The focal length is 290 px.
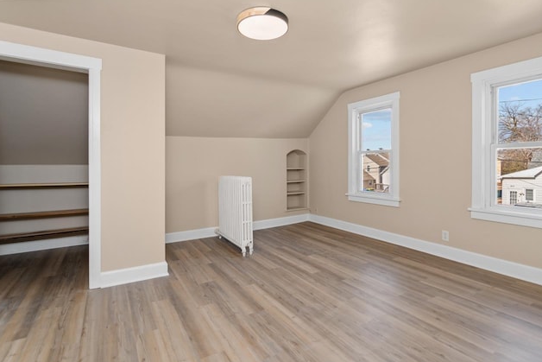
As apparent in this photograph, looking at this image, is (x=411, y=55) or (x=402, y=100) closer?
(x=411, y=55)

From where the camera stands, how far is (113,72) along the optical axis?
2.81 meters

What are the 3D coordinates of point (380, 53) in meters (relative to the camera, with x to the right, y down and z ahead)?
(1.20, -1.41, 3.16)

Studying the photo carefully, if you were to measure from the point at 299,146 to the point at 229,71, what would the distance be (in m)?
2.56

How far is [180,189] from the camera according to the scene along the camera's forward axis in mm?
4515

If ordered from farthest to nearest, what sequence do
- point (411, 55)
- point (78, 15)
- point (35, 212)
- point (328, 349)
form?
point (35, 212) > point (411, 55) > point (78, 15) > point (328, 349)

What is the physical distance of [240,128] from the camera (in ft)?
15.8

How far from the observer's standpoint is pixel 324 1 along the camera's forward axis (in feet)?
6.87

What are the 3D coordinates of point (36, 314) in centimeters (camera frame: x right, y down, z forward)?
(-187, 106, 226)

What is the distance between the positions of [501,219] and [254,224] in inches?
139

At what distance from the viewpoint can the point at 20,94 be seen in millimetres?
3106

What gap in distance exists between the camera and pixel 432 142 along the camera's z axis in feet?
12.0

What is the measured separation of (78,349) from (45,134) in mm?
2955

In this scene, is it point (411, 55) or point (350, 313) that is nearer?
point (350, 313)

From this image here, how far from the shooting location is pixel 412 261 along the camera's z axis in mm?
3446

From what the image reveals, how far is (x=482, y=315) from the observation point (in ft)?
7.33

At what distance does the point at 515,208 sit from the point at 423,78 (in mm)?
1873

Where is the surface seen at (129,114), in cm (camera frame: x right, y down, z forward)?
(-144, -68, 289)

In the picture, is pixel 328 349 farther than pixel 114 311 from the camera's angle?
No

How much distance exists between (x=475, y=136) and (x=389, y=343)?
2.56 meters

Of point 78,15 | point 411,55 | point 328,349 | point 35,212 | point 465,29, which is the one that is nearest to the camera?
point 328,349

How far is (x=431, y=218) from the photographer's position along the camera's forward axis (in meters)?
3.71

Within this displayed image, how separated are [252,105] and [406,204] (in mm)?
2671
